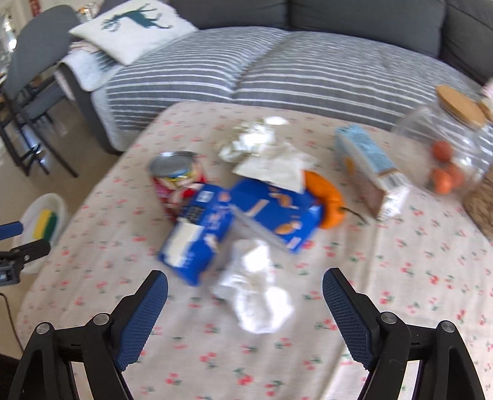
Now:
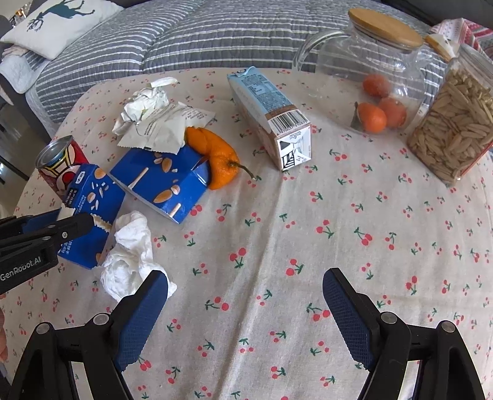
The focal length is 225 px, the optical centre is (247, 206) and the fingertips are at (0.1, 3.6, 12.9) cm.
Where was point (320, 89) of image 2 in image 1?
[401, 149]
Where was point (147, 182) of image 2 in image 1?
[266, 213]
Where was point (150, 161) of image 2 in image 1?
[265, 193]
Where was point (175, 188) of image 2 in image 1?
[297, 223]
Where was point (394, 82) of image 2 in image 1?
[460, 151]
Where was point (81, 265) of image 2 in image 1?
[183, 280]
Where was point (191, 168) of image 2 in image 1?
[306, 207]
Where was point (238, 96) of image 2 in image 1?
[347, 150]
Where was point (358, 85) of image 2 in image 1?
[428, 149]
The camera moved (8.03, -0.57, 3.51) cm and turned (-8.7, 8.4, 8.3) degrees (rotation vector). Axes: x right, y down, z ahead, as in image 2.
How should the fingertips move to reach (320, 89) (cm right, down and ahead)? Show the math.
Same point in image 1: (401, 149)
Lens distortion: too large to triangulate
Estimated depth ≈ 22.8 cm
Right of the camera ≈ 8.6 cm
Down from the camera ≈ -13.8 cm
Offset = (right, down, depth) − fingertips = (8.6, -13.8, 22.8) − (0.1, 3.6, 12.9) = (8.5, -17.4, 9.9) cm
Between the fingers? no
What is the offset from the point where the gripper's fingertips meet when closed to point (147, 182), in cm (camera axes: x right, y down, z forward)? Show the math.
Same point in image 1: (266, 213)
Lens distortion: too large to triangulate
Estimated depth ≈ 19.8 cm
Right of the camera ≈ -9.5 cm
Down from the camera ≈ -2.3 cm
Offset = (right, down, depth) − fingertips = (-9.5, -2.3, 19.8) − (0.1, 3.6, 12.9) = (-9.6, -5.9, 6.9) cm
Between the fingers? no
